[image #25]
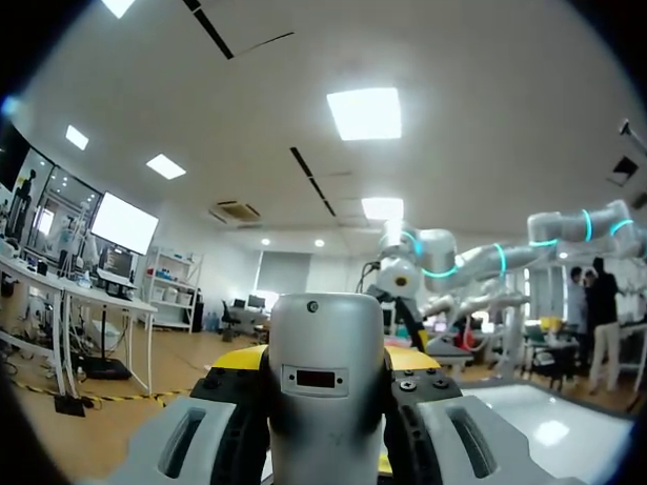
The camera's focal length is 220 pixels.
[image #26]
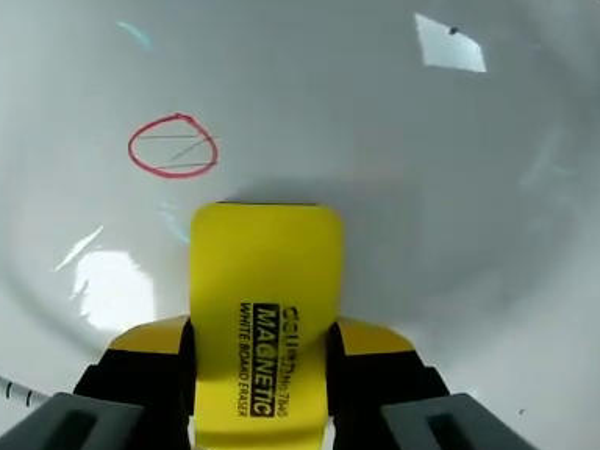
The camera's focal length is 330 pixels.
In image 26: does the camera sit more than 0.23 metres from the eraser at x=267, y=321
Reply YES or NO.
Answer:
NO
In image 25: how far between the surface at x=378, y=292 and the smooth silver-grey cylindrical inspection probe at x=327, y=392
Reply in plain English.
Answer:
Somewhere around 0.4 metres.
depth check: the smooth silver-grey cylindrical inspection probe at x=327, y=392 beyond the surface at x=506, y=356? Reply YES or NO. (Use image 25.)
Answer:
NO
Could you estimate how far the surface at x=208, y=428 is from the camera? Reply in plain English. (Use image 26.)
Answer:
Its depth is about 0.1 metres.
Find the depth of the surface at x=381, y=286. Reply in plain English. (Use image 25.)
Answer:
Looks like 0.4 metres.
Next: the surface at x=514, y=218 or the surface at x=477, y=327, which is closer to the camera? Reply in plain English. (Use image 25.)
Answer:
The surface at x=514, y=218 is nearer the lens.
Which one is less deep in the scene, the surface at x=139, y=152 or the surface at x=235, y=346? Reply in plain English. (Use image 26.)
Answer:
Looks like the surface at x=235, y=346.
